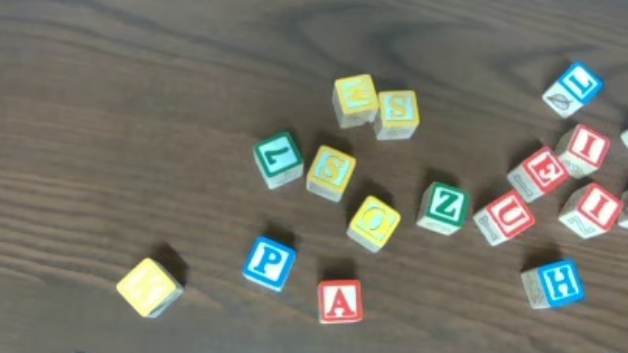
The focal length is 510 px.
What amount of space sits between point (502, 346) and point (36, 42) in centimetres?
45.5

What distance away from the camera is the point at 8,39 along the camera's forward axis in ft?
1.447

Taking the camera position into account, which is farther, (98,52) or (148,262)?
(98,52)

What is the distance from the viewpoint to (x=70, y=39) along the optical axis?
0.443 metres

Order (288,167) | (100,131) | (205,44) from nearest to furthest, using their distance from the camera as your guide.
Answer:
(288,167), (100,131), (205,44)

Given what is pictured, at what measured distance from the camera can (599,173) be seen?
426 millimetres

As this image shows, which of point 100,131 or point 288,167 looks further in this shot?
point 100,131

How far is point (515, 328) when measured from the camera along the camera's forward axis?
1.256 ft

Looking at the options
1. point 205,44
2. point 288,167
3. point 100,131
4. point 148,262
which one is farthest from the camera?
point 205,44

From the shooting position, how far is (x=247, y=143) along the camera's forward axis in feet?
1.381

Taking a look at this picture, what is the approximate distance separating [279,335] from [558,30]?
1.223 feet

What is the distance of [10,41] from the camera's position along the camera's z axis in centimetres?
44.1

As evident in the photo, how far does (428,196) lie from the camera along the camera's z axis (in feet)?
1.263

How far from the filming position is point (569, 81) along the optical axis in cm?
41.7

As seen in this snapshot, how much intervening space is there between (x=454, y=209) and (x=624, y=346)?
7.03 inches

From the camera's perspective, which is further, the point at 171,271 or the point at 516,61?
the point at 516,61

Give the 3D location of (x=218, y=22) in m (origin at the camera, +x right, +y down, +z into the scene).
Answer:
(-0.083, -0.134, 0.454)

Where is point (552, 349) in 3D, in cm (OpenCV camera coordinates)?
(18.7, 13.5, 37.9)

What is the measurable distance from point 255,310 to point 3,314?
18.2 centimetres

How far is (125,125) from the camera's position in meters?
0.421

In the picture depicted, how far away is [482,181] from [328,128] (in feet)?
0.449

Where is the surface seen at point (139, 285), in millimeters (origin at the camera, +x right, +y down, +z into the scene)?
(-121, 76, 353)

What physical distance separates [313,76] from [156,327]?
239 millimetres
